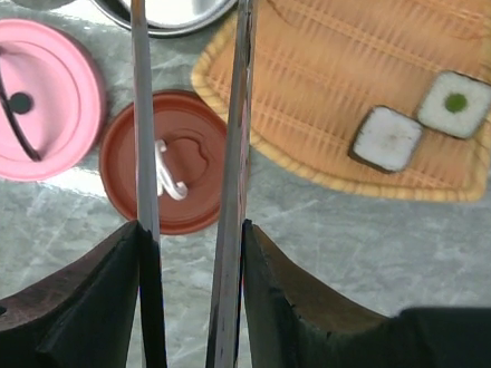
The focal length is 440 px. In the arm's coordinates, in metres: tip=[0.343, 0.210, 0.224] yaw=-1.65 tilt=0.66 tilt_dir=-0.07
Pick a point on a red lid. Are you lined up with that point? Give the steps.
Red lid: at (191, 129)
Spot straight below the gripper: (204, 147)
Gap right in the picture ≈ -0.010 m
Gap up in the picture ≈ 0.013 m
Picture right, in the arm's axes = (cos(yaw), sin(yaw)) = (cos(-1.65), sin(-1.65)) = (-0.079, -0.997)
Picture up, in the arm's axes = (-sin(yaw), cos(yaw)) = (0.997, -0.079)
Move = gap right · picture right + gap up · picture up = -0.010 · (-0.079, -0.997) + 0.013 · (0.997, -0.079) = (0.014, 0.009) m
Goal = tip + move = (0.343, 0.210) + (0.014, 0.009) = (0.357, 0.219) m
Length of the move = √(0.014² + 0.009²) = 0.017 m
Lined up (within 0.02 m)? 0.017 < 0.02, so yes
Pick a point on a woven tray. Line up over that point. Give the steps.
Woven tray: at (387, 1)
Spot straight below the gripper: (204, 147)
Gap right in the picture ≈ 0.133 m
Gap up in the picture ≈ 0.107 m
Picture right, in the arm's axes = (cos(yaw), sin(yaw)) = (cos(-1.65), sin(-1.65)) = (-0.079, -0.997)
Picture up, in the arm's axes = (-sin(yaw), cos(yaw)) = (0.997, -0.079)
Move = gap right · picture right + gap up · picture up = 0.133 · (-0.079, -0.997) + 0.107 · (0.997, -0.079) = (0.096, -0.141) m
Goal = tip + move = (0.343, 0.210) + (0.096, -0.141) = (0.439, 0.069) m
Length of the move = √(0.096² + (-0.141)²) = 0.171 m
Already lined up (within 0.02 m)? 0.171 ≥ 0.02, so no
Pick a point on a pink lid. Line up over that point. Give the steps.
Pink lid: at (45, 66)
Spot straight below the gripper: (204, 147)
Gap right in the picture ≈ -0.117 m
Gap up in the picture ≈ 0.061 m
Picture right, in the arm's axes = (cos(yaw), sin(yaw)) = (cos(-1.65), sin(-1.65)) = (-0.079, -0.997)
Picture up, in the arm's axes = (-sin(yaw), cos(yaw)) = (0.997, -0.079)
Move = gap right · picture right + gap up · picture up = -0.117 · (-0.079, -0.997) + 0.061 · (0.997, -0.079) = (0.070, 0.112) m
Goal = tip + move = (0.343, 0.210) + (0.070, 0.112) = (0.413, 0.322) m
Length of the move = √(0.070² + 0.112²) = 0.132 m
Already lined up (within 0.02 m)? 0.132 ≥ 0.02, so no
